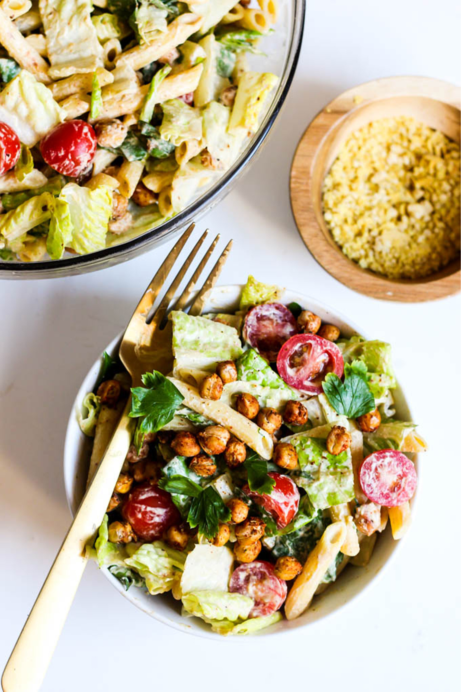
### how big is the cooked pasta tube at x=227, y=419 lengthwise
49 millimeters

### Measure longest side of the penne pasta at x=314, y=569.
44 millimeters

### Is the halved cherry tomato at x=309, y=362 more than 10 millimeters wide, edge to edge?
Yes

